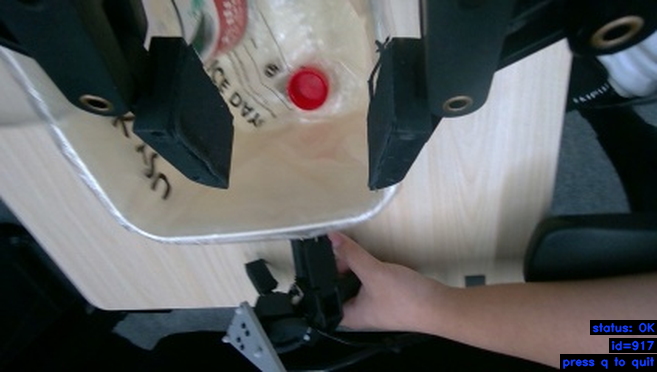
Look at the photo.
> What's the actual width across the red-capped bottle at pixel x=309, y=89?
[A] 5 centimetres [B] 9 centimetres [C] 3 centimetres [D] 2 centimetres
C
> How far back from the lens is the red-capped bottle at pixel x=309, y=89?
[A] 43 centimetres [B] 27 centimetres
B
